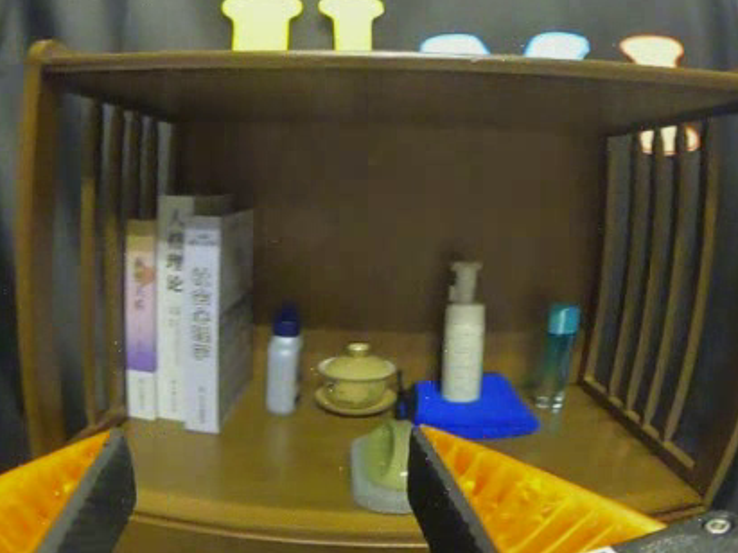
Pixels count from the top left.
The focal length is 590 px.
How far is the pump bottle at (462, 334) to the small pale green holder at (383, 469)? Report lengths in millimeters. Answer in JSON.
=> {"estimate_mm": 229}
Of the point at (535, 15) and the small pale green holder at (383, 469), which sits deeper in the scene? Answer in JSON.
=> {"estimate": "point at (535, 15)"}
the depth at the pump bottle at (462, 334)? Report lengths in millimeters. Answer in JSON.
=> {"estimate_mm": 641}
